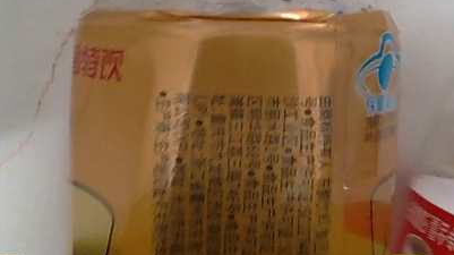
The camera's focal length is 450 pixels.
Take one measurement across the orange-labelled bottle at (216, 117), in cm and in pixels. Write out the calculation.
True size ≈ 5.7 cm
Edge pixels: (70, 117), (396, 117)
Size in the image = 396 − 70 = 326 px
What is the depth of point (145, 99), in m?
0.068
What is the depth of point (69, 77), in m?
0.128
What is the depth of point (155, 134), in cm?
6.7
